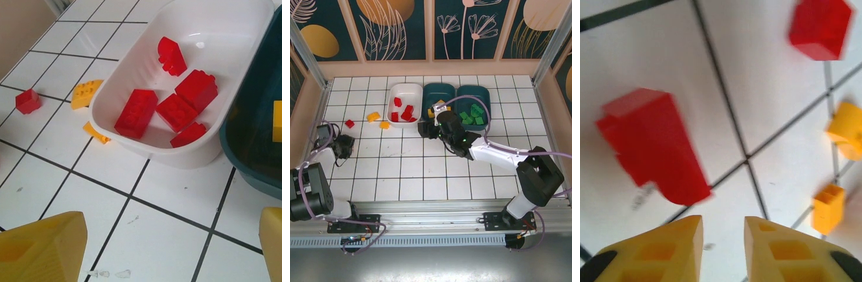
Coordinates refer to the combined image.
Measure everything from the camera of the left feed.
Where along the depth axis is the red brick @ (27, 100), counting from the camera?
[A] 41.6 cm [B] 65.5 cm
A
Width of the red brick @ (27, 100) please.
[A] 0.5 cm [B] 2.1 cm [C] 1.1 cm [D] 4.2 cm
D
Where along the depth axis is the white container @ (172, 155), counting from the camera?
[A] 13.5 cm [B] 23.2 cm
B
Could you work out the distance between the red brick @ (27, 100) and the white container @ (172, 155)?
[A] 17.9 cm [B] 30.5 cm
B
